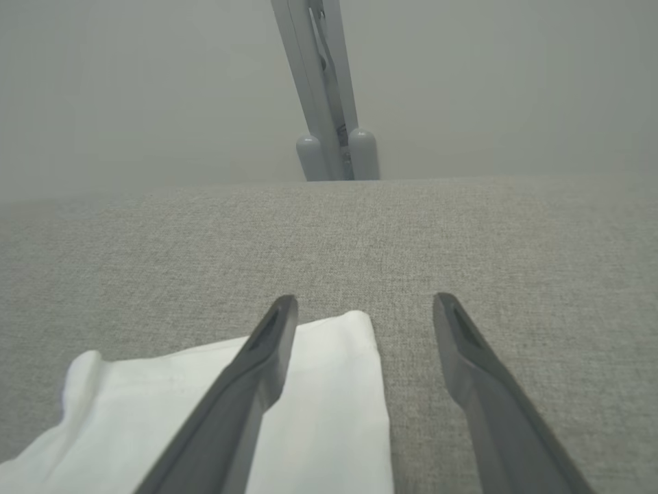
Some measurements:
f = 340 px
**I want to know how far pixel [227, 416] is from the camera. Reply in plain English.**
Depth: 0.066 m.

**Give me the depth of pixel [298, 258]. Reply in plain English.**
About 0.166 m.

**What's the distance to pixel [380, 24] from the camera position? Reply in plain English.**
Maybe 0.368 m.

